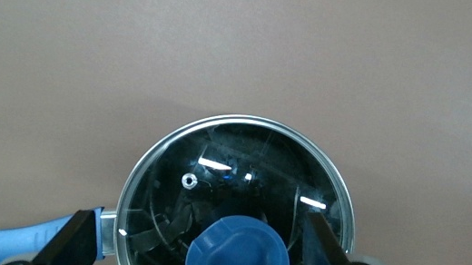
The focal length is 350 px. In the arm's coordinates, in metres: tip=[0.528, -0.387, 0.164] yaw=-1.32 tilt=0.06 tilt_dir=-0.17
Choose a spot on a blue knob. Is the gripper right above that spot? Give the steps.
Blue knob: at (237, 260)
Where the gripper would land: (206, 165)
Gap right in the picture ~ 0.019 m
Gap up in the picture ~ -0.045 m
Picture right, in the arm's axes = (cos(yaw), sin(yaw)) = (cos(-1.32), sin(-1.32)) = (0.248, -0.969)
Picture up, in the arm's axes = (-sin(yaw), cos(yaw)) = (0.969, 0.248)
Move = gap right * picture right + gap up * picture up = 0.019 * (0.248, -0.969) + (-0.045) * (0.969, 0.248) = (-0.039, -0.030) m
New position = tip + move = (0.528, -0.387) + (-0.039, -0.030) = (0.489, -0.417) m
Distance to move = sqrt((-0.039)**2 + (-0.030)**2) = 0.049 m
Lined up (within 0.02 m)? 0.049 >= 0.02, so no
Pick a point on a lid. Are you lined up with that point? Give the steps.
Lid: at (230, 165)
Where the gripper would land: (206, 165)
Gap right in the picture ~ 0.017 m
Gap up in the picture ~ -0.001 m
Picture right, in the arm's axes = (cos(yaw), sin(yaw)) = (cos(-1.32), sin(-1.32)) = (0.248, -0.969)
Picture up, in the arm's axes = (-sin(yaw), cos(yaw)) = (0.969, 0.248)
Move = gap right * picture right + gap up * picture up = 0.017 * (0.248, -0.969) + (-0.001) * (0.969, 0.248) = (0.003, -0.017) m
New position = tip + move = (0.528, -0.387) + (0.003, -0.017) = (0.531, -0.404) m
Distance to move = sqrt(0.003**2 + (-0.017)**2) = 0.017 m
Lined up (within 0.02 m)? 0.017 < 0.02, so yes
